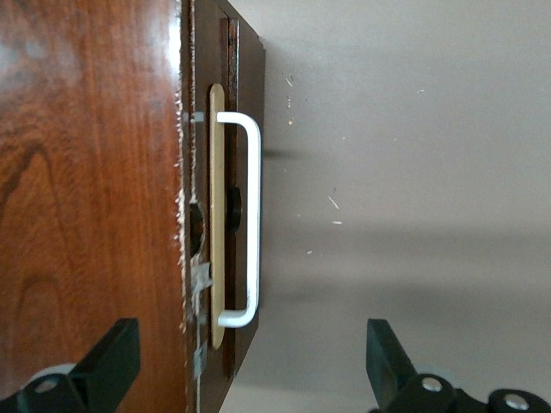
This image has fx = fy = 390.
Along the approach direction, how far is the white handle past the fingertips?
a: 13 cm
b: 6 cm
-> a
